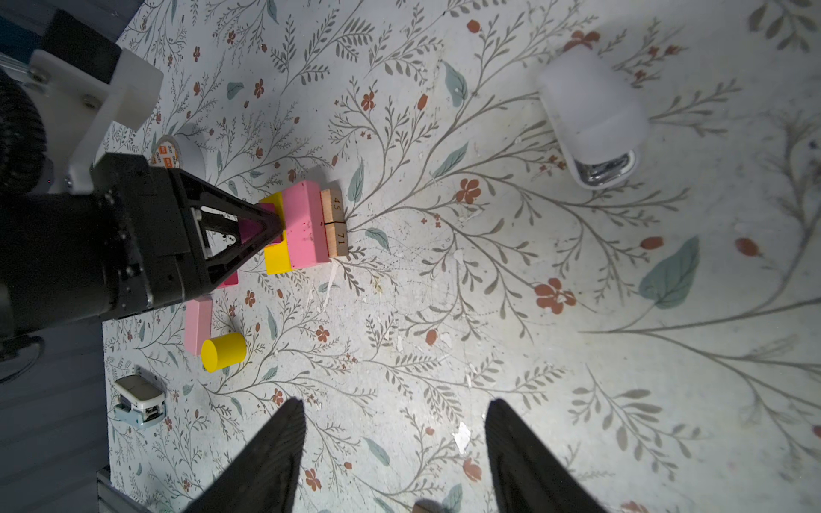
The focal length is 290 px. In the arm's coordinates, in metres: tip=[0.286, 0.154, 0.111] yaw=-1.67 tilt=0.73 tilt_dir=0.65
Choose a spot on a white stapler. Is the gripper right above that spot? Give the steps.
White stapler: at (594, 120)
Spot straight below the gripper: (477, 341)
Gap right in the picture ≈ 0.061 m
Gap up in the picture ≈ 0.097 m
Picture right, in the arm's axes = (cos(yaw), sin(yaw)) = (cos(-1.67), sin(-1.67)) = (-0.099, -0.995)
Picture up, in the arm's axes = (-sin(yaw), cos(yaw)) = (0.995, -0.099)
Move = gap right × picture right + gap up × picture up = 0.061 × (-0.099, -0.995) + 0.097 × (0.995, -0.099) = (0.090, -0.070) m
Target = tip + move = (0.286, 0.154) + (0.090, -0.070) = (0.376, 0.084) m
Distance to move = √(0.090² + (-0.070)²) = 0.114 m
Lined up (within 0.02 m)? 0.114 ≥ 0.02, so no
